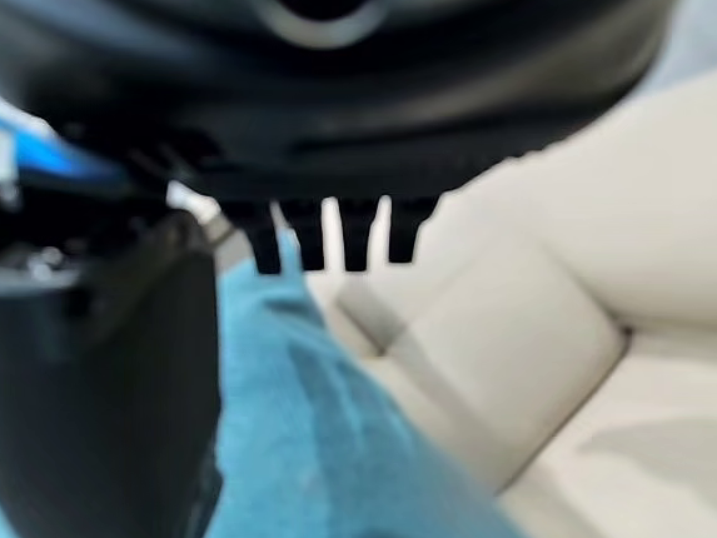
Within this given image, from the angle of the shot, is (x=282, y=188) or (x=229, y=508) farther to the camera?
(x=229, y=508)

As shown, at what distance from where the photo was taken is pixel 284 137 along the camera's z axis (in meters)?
0.053

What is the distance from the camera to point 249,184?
0.067 meters

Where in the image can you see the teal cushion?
(325, 458)

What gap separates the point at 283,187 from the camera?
0.069 m

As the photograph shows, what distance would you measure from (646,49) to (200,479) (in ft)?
0.345

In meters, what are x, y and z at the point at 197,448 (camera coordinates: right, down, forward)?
(-0.033, 0.036, 0.076)

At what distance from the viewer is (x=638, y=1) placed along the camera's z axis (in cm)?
4.4

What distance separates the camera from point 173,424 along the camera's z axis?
68 millimetres

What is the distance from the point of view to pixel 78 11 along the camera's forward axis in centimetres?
3.8

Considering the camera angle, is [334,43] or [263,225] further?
[263,225]

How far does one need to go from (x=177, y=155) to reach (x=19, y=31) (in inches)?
0.85

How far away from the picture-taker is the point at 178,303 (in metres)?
0.065

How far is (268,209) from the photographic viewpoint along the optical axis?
10.0 centimetres

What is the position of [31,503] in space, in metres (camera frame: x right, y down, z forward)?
(-0.049, 0.036, 0.056)

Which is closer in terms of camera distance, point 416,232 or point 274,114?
point 274,114

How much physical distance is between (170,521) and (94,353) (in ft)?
0.132
